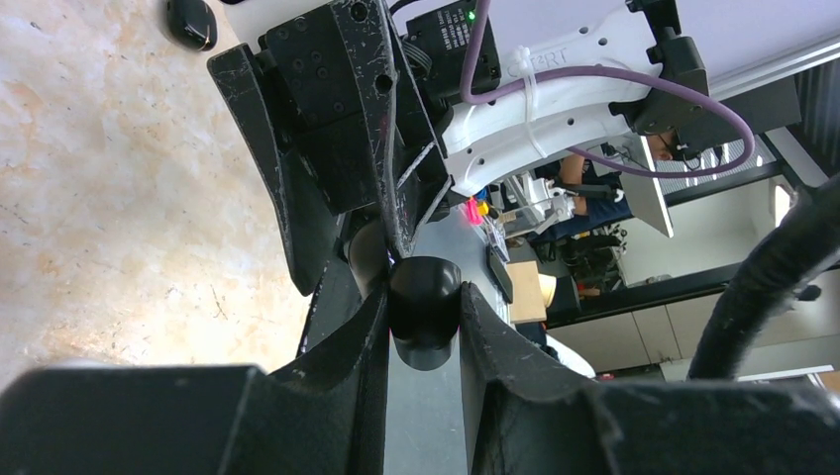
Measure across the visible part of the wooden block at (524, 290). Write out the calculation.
True span ≈ 41.3 cm
Edges: (522, 263), (528, 322)
Apparent span = sqrt((528 - 522)^2 + (322 - 263)^2) = 59 px
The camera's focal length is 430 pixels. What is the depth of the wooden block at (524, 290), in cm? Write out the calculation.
Distance = focal length * true span / apparent span = 430 * 41.3 / 59 = 301.0 cm
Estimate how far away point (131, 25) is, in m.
0.358
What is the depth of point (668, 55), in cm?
31.9
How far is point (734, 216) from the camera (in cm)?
409.9
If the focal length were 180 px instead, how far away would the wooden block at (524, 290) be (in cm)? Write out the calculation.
Distance = focal length * true span / apparent span = 180 * 41.3 / 59 = 126.0 cm
